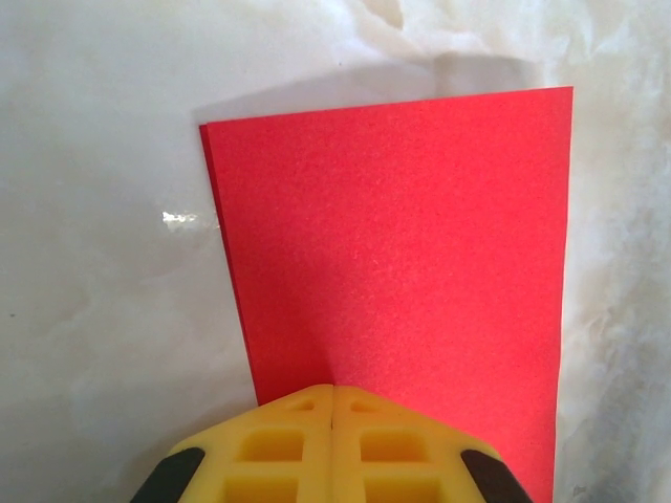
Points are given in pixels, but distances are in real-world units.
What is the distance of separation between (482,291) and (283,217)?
5.5 centimetres

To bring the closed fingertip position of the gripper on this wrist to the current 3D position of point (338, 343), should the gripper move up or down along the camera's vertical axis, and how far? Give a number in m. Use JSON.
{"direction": "up", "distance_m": 0.017}

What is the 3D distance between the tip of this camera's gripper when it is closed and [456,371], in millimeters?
31

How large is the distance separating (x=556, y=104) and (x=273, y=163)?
76 mm

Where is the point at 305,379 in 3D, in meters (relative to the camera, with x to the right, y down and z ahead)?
(-0.004, 0.024, 0.079)

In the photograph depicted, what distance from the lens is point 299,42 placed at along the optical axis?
6.8cm

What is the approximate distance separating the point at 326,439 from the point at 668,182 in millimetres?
153

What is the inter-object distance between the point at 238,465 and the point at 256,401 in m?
0.015

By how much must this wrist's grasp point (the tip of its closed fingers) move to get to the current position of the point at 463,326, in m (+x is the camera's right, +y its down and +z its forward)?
(0.031, -0.017, 0.004)

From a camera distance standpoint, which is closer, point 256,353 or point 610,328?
point 256,353

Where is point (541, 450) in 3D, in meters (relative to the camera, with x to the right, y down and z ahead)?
(0.065, 0.060, 0.126)

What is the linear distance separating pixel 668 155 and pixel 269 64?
147 mm

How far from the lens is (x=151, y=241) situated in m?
0.061

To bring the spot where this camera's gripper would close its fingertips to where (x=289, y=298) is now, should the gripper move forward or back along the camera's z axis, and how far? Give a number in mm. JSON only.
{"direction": "back", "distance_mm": 20}

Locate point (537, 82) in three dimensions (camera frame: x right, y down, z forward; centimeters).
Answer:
(5.1, -4.2, 10.0)

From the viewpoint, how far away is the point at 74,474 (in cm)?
6.1

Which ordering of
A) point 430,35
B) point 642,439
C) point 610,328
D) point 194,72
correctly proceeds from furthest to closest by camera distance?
1. point 642,439
2. point 610,328
3. point 430,35
4. point 194,72

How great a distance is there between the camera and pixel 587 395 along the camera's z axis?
13.7 centimetres

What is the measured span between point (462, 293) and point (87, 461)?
7.9 cm

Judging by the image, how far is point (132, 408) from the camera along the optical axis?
0.064 m

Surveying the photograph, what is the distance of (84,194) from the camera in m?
0.056

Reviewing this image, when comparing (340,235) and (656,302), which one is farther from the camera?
(656,302)

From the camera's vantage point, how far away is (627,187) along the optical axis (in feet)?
0.427

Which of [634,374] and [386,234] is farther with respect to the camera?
[634,374]

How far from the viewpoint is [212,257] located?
2.60 inches

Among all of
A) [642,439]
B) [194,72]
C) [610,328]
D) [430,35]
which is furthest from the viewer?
[642,439]

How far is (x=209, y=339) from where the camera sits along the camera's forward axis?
0.068 metres
